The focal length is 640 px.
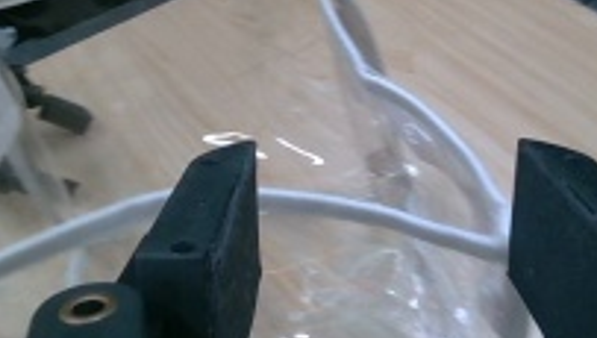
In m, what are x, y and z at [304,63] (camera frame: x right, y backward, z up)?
(0.006, -0.573, 0.096)

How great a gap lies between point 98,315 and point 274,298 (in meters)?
0.359

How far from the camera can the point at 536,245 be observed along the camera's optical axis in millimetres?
91

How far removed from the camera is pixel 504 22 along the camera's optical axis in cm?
57.8

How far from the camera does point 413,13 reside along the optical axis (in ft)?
1.978

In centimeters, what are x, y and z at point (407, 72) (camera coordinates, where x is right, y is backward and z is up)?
(9.5, -55.0, 8.5)

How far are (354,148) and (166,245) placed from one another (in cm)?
42.9

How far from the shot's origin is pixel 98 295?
0.232ft

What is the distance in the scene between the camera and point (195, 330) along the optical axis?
0.073 m

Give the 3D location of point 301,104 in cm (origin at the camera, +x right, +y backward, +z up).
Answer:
(0.3, -53.7, 5.5)

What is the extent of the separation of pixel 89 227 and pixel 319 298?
22.6cm

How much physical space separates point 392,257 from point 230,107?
0.201m

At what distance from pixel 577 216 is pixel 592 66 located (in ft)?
1.657

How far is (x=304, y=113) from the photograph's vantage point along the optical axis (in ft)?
1.739

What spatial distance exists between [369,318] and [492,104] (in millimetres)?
215

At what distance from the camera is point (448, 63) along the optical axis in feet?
1.808

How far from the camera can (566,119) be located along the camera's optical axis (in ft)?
1.614

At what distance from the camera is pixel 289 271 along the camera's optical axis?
432mm
